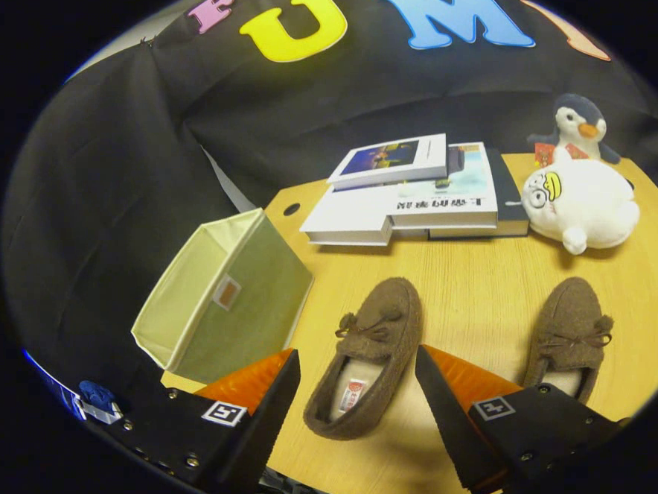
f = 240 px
distance between the box near <224, 297> and the books near <417, 194> = 32.4cm
distance between pixel <216, 186> and the bench near <468, 290> = 104.5cm
distance between pixel <446, 217> and pixel <305, 309> = 27.3cm
